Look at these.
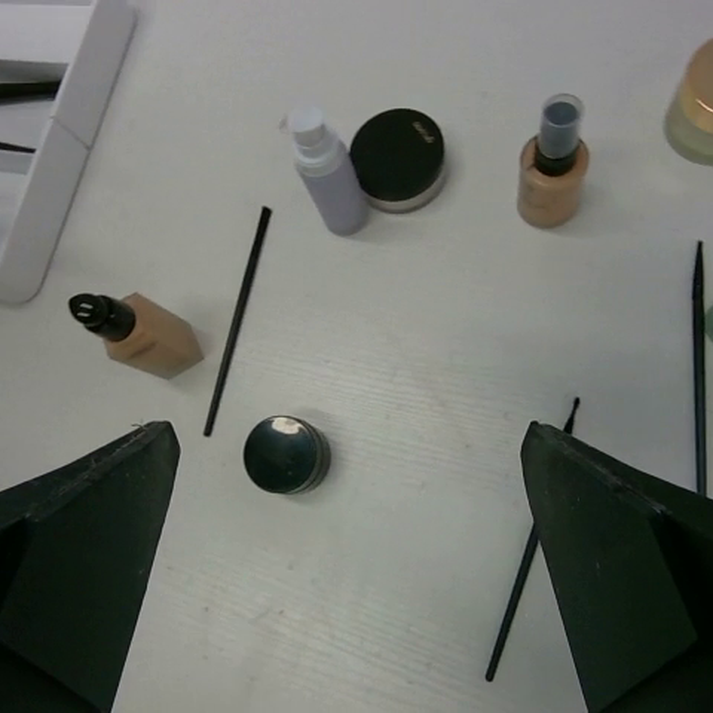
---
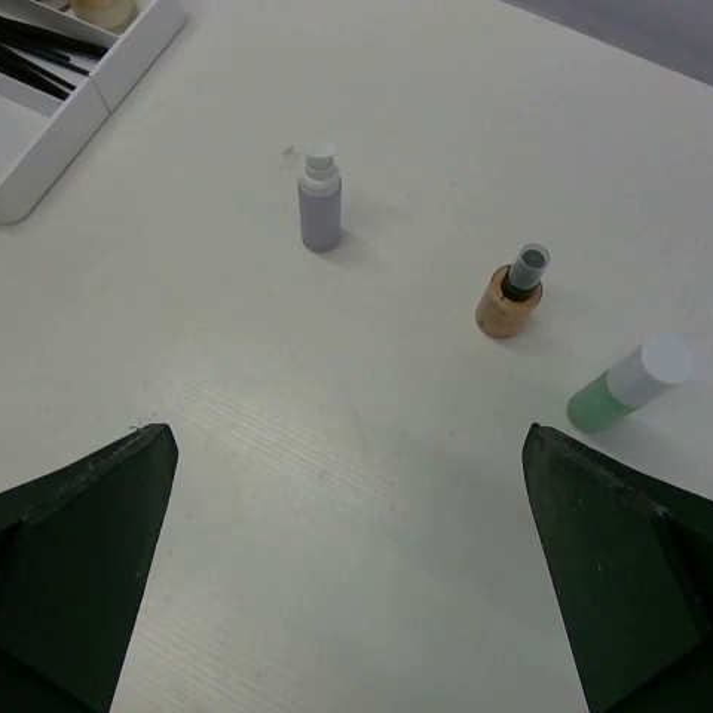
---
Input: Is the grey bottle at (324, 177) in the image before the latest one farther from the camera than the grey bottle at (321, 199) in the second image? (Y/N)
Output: N
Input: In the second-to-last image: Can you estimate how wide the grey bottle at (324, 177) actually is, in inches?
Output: approx. 1.1 inches
